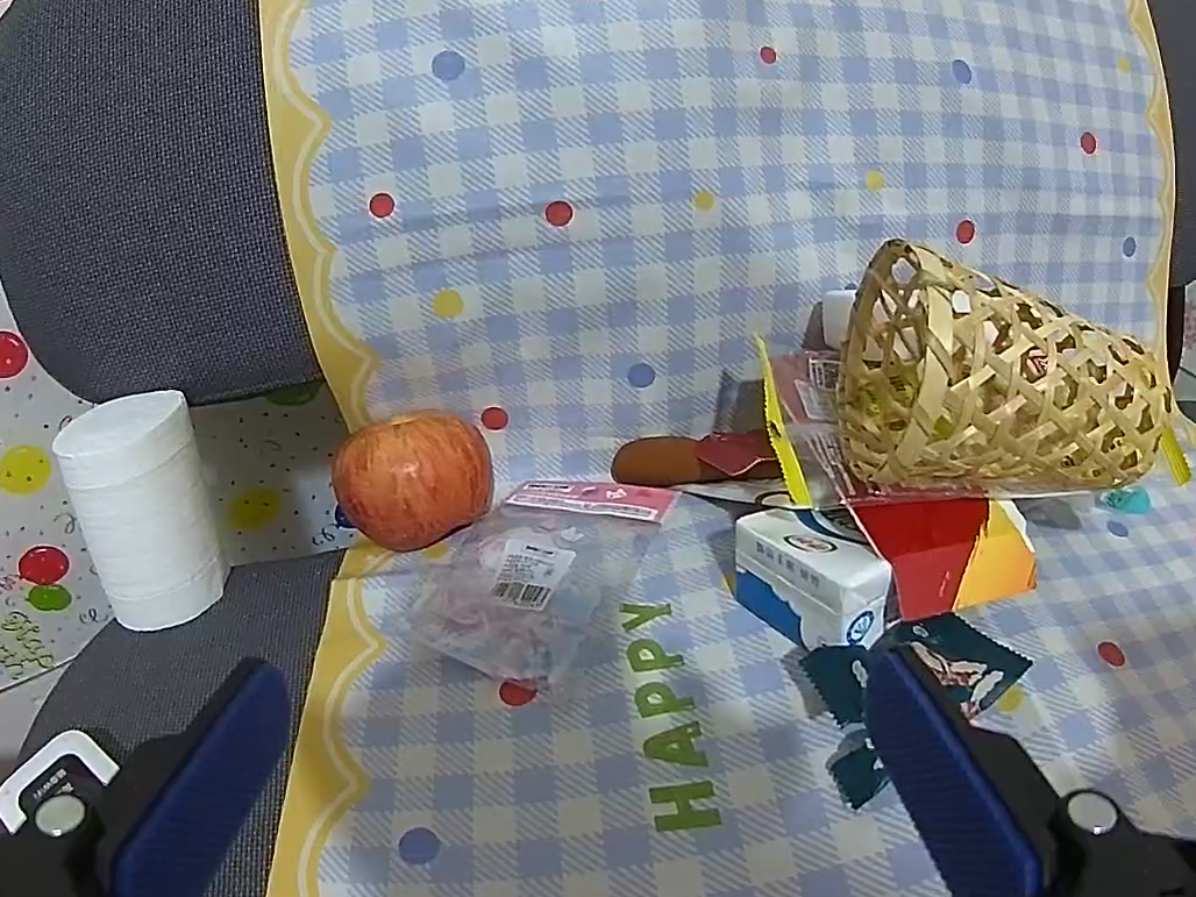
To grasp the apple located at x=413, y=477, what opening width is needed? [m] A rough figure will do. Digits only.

0.08

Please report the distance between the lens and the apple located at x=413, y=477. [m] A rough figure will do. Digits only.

0.34

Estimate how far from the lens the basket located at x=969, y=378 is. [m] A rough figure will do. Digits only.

0.22

